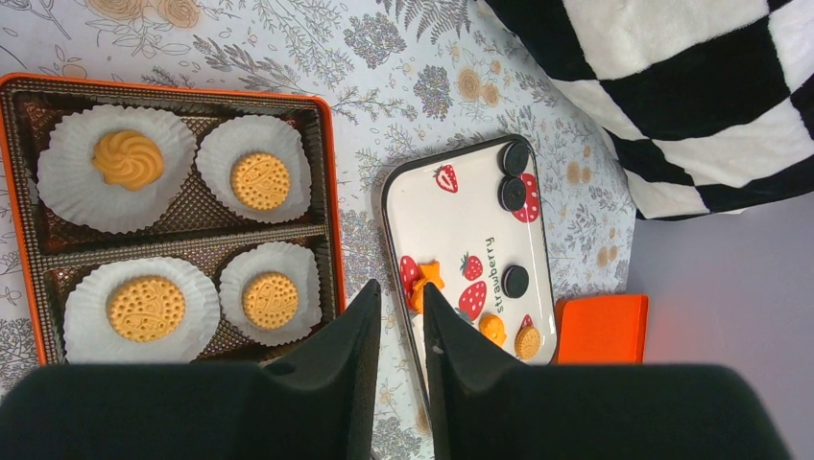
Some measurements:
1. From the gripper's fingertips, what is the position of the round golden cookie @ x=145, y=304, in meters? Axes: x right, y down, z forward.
(-0.190, 0.032, 0.148)
